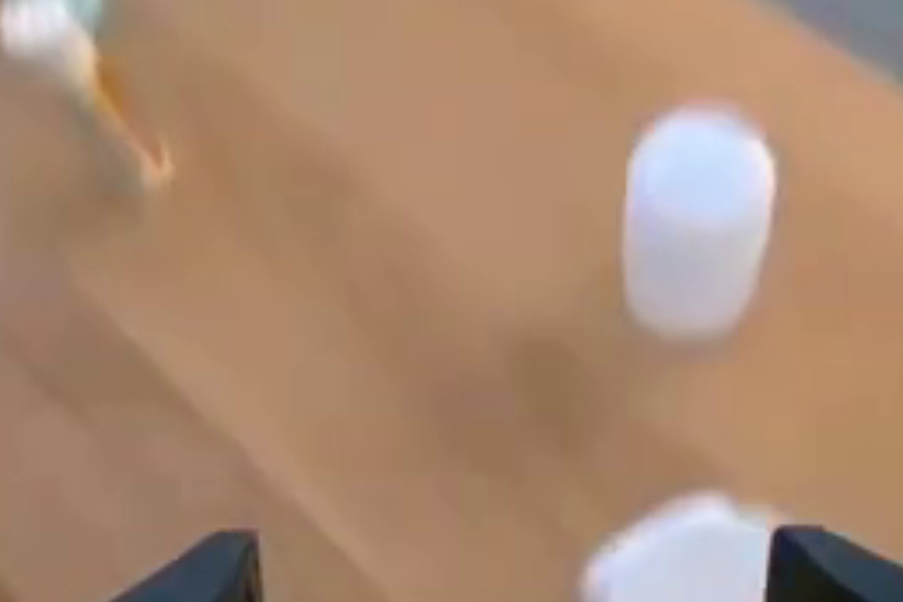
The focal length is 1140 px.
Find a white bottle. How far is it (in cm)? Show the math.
Location: (701, 166)
Opposite edges: (624, 222), (771, 222)
Size in the image = 771 - 624 = 147 px
Real size ≈ 3.2 cm
Distance = focal length · real size / size in the image = 1140 · 3.2 / 147 = 24.8 cm
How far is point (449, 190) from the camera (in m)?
0.328
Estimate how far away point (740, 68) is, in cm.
33.0
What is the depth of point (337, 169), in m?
0.334
